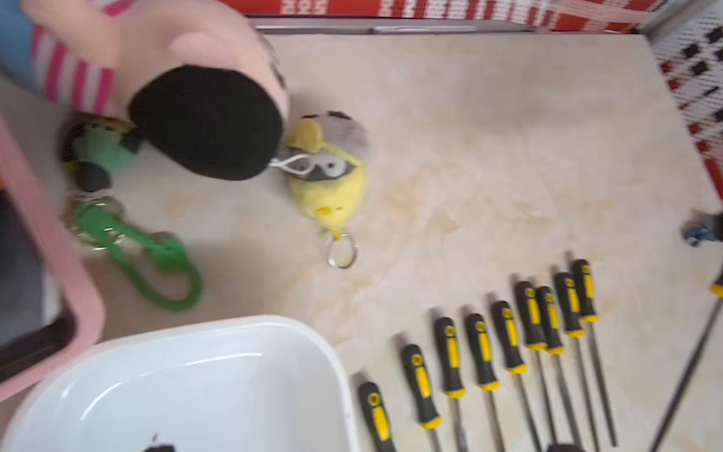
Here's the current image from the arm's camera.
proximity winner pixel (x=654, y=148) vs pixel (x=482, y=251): pixel (x=482, y=251)
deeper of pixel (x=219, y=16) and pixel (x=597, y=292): pixel (x=597, y=292)
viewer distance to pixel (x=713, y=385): 47.6 cm
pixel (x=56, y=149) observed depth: 26.5 cm
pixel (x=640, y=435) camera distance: 40.4 cm
